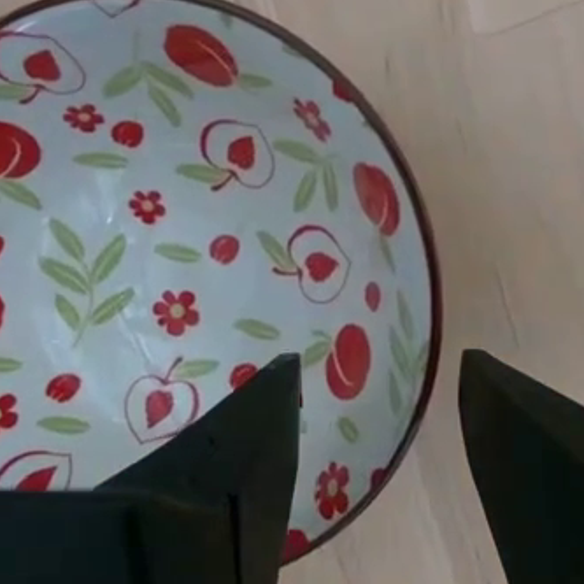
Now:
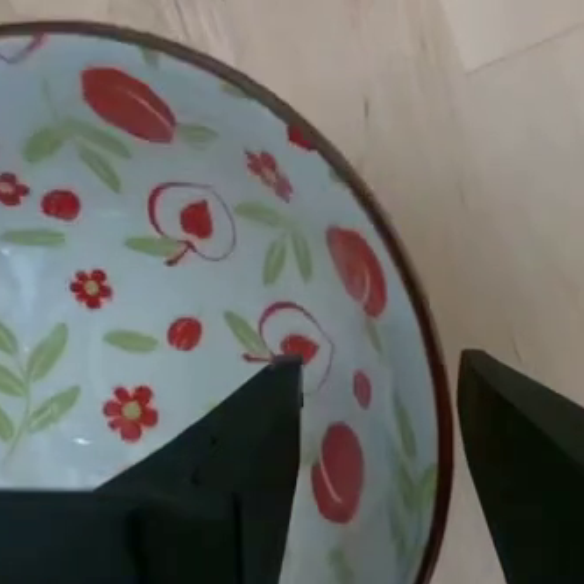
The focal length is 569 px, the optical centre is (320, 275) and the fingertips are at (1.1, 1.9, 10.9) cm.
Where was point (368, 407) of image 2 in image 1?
[376, 310]
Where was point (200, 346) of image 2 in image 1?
[237, 260]
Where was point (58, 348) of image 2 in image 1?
[117, 255]
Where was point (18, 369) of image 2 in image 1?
[84, 271]
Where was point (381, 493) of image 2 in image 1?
[383, 374]
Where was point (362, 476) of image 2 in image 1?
[368, 363]
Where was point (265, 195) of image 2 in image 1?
[305, 135]
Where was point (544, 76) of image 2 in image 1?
[542, 44]
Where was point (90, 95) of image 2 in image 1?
[170, 46]
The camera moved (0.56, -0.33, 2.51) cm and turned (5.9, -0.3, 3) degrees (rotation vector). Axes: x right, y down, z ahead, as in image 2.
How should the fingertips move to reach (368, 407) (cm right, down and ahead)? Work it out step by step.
In image 1: (376, 310)
Lens distortion: small
Without the rotation = (376, 310) rotated by (-5.9, 0.3, -3) degrees = (383, 366)
Parallax in y = 366 - 407 = -41 px
Pixels from centre = 366 - 275 = 91 px
Depth = (focal length * move down - pixels from centre * move ahead) / parallax = (569 * (-0.33) - 91 * 2.51) / (-41) = (-187.77 - 228.41) / (-41) = -416.18 / (-41) = 10.2 cm
Right of the camera = (x - centre x) * depth / focal length = (368 - 320) * 10.2 / 569 = 0.9 cm
Down from the camera = (y - centre y) * depth / focal length = (407 - 275) * 10.2 / 569 = 2.4 cm
Offset = (right, down, depth) - fingertips = (0.9, 2.4, 10.2) - (1.1, 1.9, 10.9) = (-0.2, 0.5, -0.7) cm
Between the fingers? yes
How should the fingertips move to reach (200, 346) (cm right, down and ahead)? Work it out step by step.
In image 1: (237, 260)
Lens distortion: small
Without the rotation = (237, 260) rotated by (-5.9, 0.3, -3) degrees = (241, 323)
Parallax in x = 241 - 200 = 41 px
Pixels from centre = 241 - 320 = -79 px
Depth = (focal length * move right - pixels from centre * move ahead) / parallax = (569 * 0.56 - (-79) * 2.51) / 41 = (318.64 - (-198.29)) / 41 = 516.93 / 41 = 12.6 cm
Right of the camera = (x - centre x) * depth / focal length = (200 - 320) * 12.6 / 569 = -2.7 cm
Down from the camera = (y - centre y) * depth / focal length = (346 - 275) * 12.6 / 569 = 1.6 cm
Offset = (right, down, depth) - fingertips = (-2.7, 1.6, 12.6) - (1.1, 1.9, 10.9) = (-3.8, -0.3, 1.7) cm
Between the fingers? no
